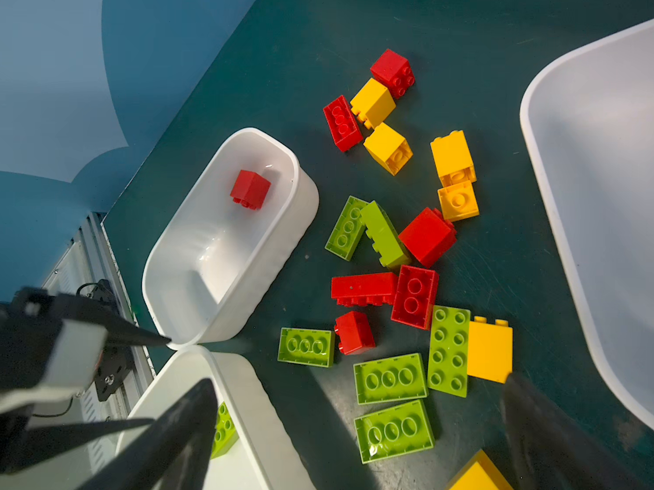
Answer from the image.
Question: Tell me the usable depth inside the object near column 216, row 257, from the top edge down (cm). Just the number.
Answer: 6.3

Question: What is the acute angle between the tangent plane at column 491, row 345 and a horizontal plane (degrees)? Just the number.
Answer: 3

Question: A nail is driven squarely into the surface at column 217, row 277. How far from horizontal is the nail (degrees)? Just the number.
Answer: 87

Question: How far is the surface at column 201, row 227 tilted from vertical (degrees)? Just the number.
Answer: 9

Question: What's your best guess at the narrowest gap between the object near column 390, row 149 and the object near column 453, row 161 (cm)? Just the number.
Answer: 3.0

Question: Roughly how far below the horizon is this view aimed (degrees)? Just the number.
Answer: 54

